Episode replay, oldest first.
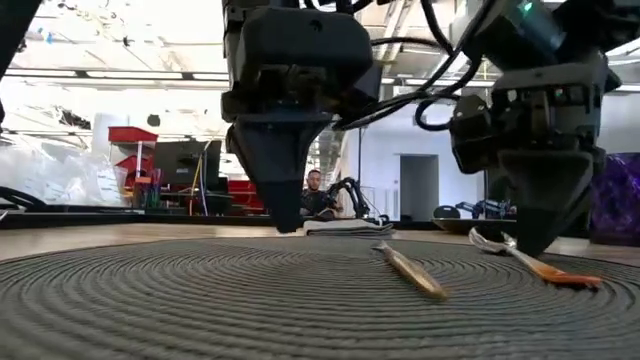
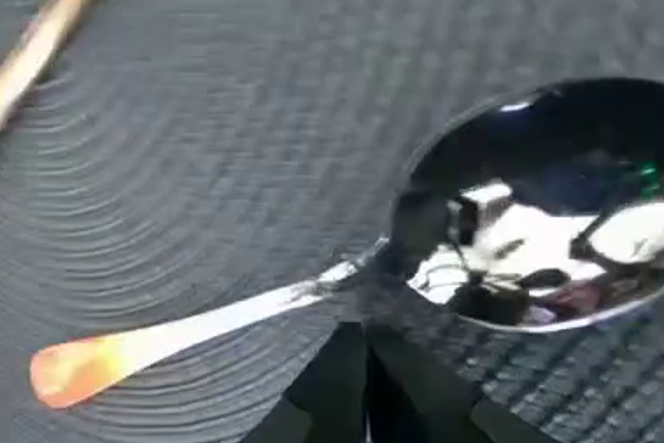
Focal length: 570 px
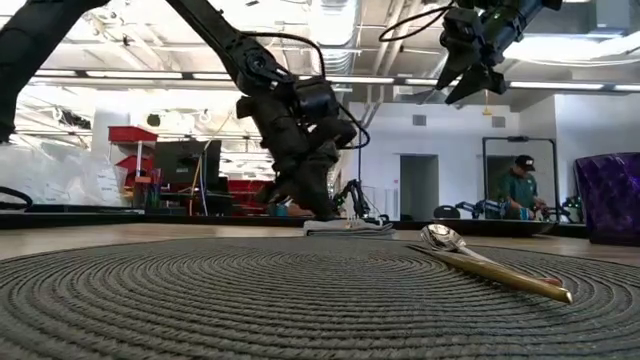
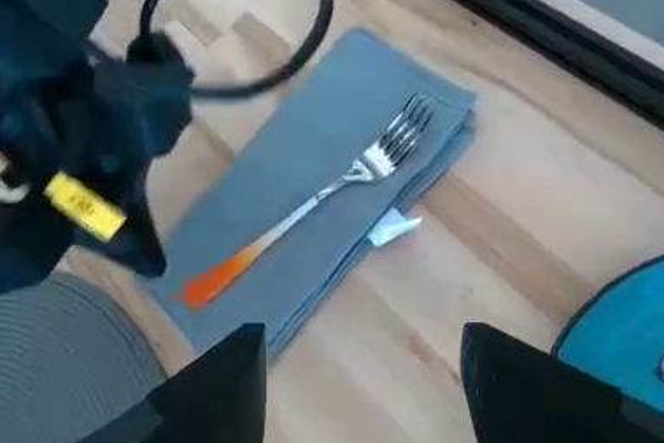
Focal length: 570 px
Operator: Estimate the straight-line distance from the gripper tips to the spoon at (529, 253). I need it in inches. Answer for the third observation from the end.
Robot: About 1.4 inches straight-line.
